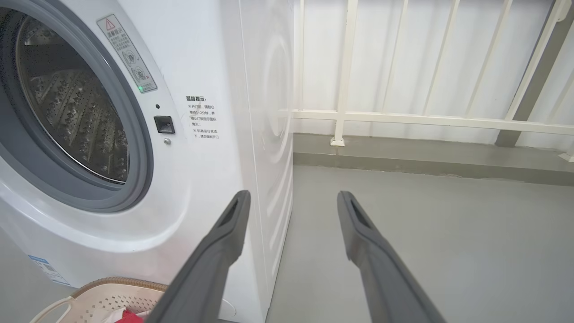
In this image, the depth of the white railing at x=403, y=116 is roughly 111.8 cm.
Point x=349, y=141 lies at roughly 128.1 cm from the camera.
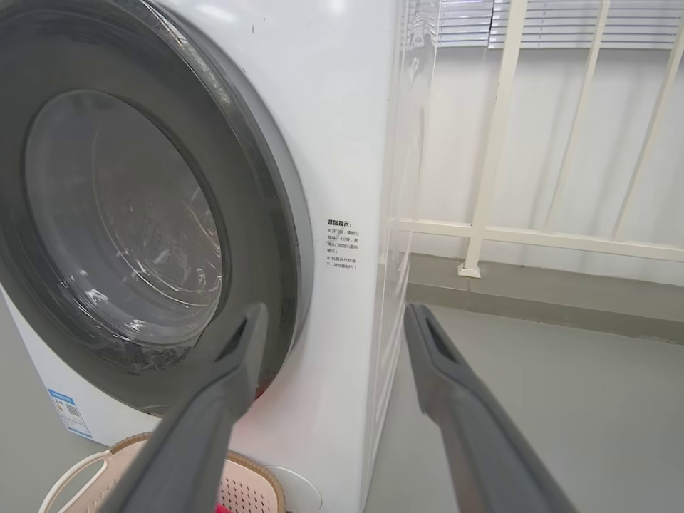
In this image, the depth of the door at x=117, y=221 is roughly 47.6 cm.
Point x=456, y=167 lies at roughly 128.8 cm from the camera.
